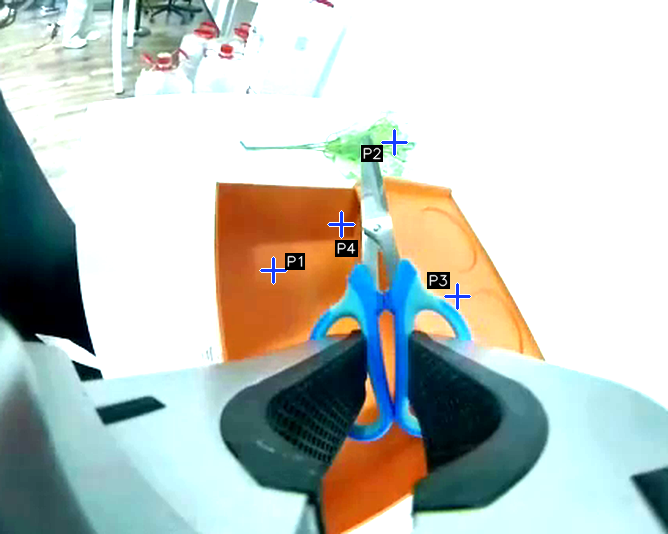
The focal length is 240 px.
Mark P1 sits 21.2 cm from the camera.
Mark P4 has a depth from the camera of 23.6 cm.
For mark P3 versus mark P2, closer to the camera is mark P3.
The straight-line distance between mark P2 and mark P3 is 23.2 cm.
